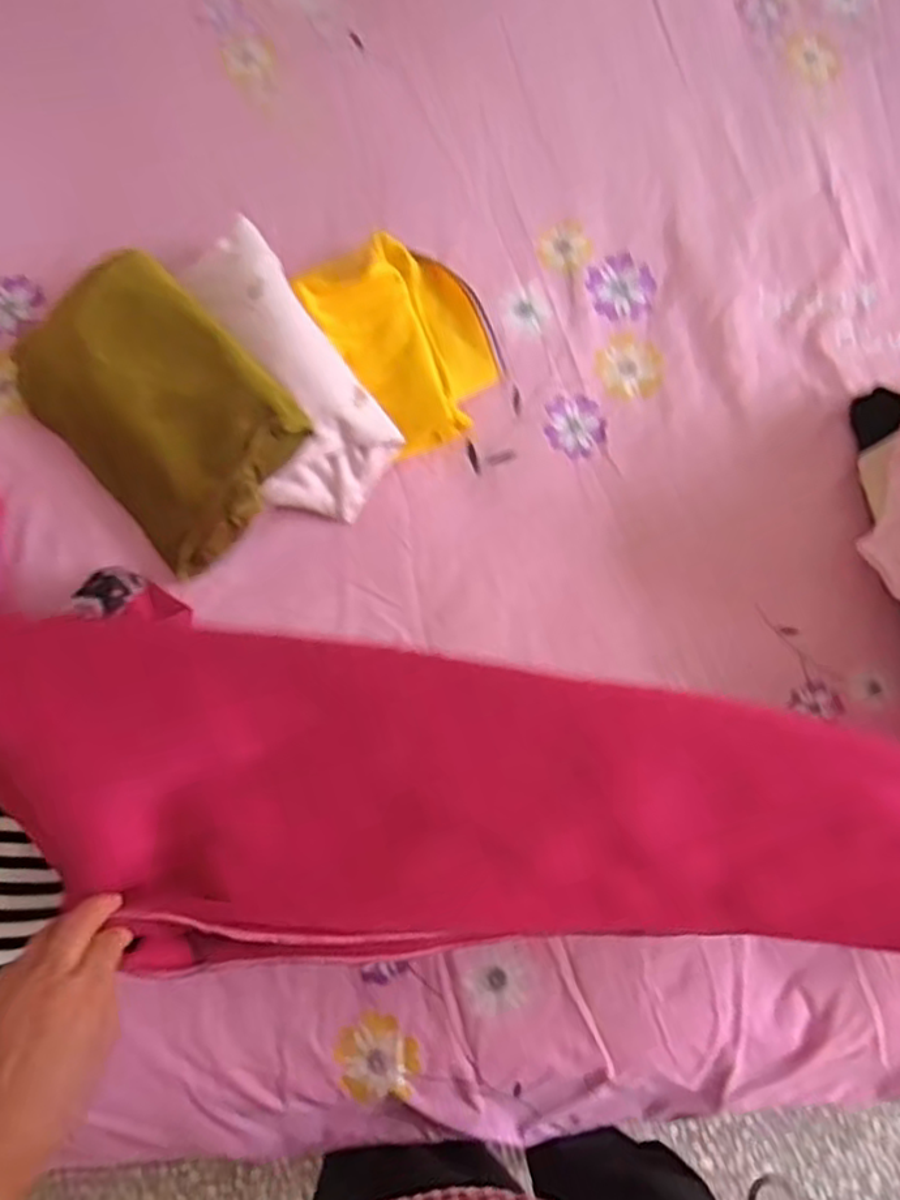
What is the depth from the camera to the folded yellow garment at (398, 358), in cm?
77.9
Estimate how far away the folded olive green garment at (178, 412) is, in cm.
73.8
